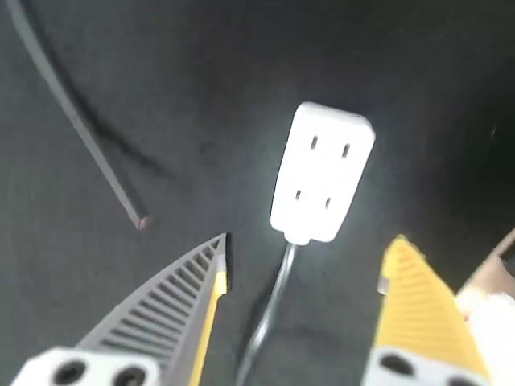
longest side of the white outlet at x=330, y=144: 0.06 m
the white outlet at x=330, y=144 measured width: 0.03 m
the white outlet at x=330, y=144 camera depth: 0.14 m
